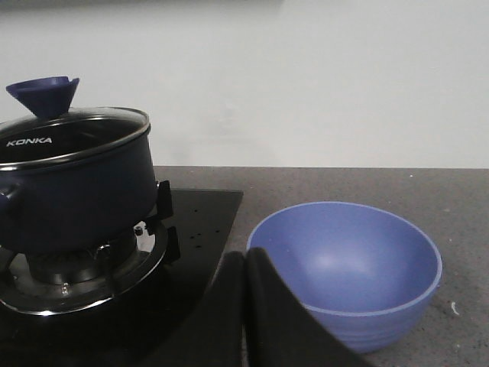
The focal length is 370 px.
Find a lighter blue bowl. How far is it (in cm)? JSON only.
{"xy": [347, 267], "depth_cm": 36.5}
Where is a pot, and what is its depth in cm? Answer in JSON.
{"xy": [72, 188], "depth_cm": 30.8}
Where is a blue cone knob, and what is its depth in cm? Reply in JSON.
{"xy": [44, 94], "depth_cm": 33.8}
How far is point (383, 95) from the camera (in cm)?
58.5
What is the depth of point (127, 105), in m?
0.627
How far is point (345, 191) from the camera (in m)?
0.542
